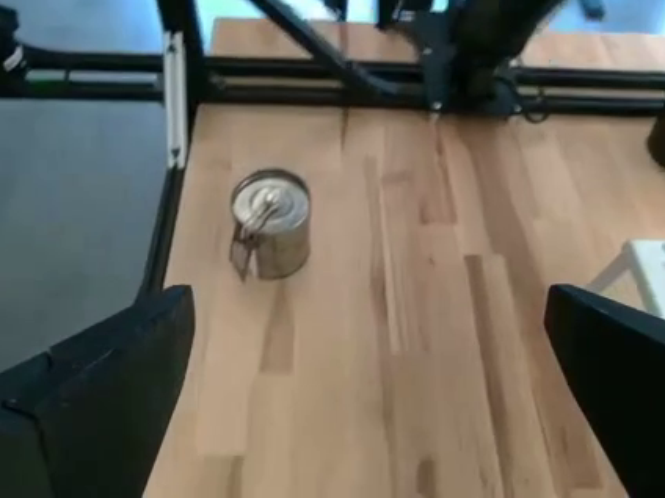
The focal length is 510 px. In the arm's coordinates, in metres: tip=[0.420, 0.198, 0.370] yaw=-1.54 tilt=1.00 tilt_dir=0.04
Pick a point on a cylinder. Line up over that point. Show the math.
Cylinder: at (279, 234)
Where the gripper would land: below the picture
Error right in the picture: about -0.062 m
Error up in the picture: about 0.218 m
Picture right, in the arm's axes = (cos(yaw), sin(yaw)) = (cos(-1.54), sin(-1.54)) = (0.031, -1.000)
Picture up, in the arm's axes = (-sin(yaw), cos(yaw)) = (1.000, 0.031)
Move = error right * picture right + error up * picture up = -0.062 * (0.031, -1.000) + 0.218 * (1.000, 0.031) = (0.216, 0.069) m
New position = tip + move = (0.420, 0.198) + (0.216, 0.069) = (0.636, 0.267) m
Length of the move = sqrt(0.216^2 + 0.069^2) = 0.227 m
Already lined up (within 0.02 m)? 0.227 >= 0.02, so no
